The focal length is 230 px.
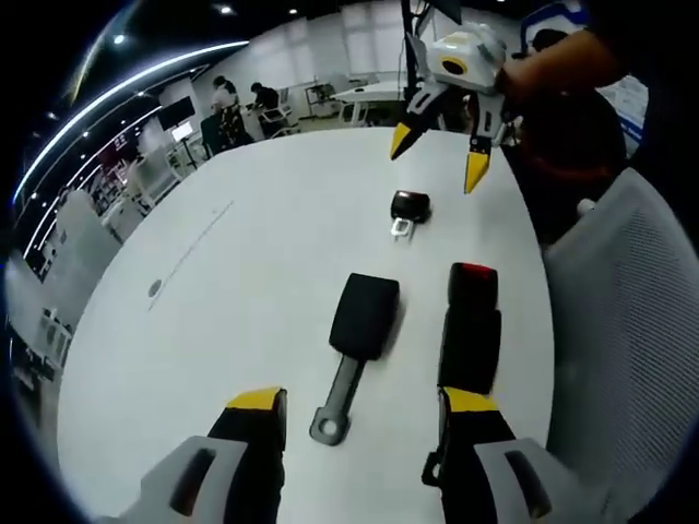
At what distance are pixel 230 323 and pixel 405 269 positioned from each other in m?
0.219

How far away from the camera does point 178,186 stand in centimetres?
65.0

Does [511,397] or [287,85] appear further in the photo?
[287,85]

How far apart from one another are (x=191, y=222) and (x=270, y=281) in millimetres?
340

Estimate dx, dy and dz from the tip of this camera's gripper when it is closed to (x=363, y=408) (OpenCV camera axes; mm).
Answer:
(-2, 53, 62)

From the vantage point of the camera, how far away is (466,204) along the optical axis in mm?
323

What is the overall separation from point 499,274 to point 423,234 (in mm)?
112

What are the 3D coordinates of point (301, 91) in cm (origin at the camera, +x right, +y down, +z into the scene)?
(-94.4, -301.7, 272.1)

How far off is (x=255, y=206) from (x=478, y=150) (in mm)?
386

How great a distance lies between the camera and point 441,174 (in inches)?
15.24

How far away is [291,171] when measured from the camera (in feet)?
1.537

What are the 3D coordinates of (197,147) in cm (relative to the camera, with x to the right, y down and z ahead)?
(-206.1, -165.3, 202.1)

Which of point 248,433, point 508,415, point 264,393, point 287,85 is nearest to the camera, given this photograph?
point 248,433

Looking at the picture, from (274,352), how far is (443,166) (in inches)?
17.27

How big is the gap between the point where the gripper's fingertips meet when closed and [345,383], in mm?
79

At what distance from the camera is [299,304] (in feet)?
0.821

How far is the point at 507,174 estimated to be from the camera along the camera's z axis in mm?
380

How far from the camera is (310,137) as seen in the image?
62.8cm

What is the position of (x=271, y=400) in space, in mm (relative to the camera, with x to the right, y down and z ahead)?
(-40, 54, 88)

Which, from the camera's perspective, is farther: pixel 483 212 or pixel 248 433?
pixel 483 212

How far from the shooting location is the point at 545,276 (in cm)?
22.8

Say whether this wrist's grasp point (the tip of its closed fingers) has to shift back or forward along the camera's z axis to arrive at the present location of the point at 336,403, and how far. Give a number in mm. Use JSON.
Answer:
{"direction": "forward", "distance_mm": 61}

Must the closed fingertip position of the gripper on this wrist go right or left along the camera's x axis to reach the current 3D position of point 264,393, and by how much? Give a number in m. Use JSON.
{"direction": "left", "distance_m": 0.048}

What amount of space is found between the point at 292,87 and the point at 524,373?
14.047 feet

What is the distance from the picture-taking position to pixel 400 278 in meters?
0.255

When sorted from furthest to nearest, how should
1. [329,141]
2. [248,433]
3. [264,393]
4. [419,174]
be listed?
[329,141] → [419,174] → [264,393] → [248,433]

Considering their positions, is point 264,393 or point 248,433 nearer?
point 248,433
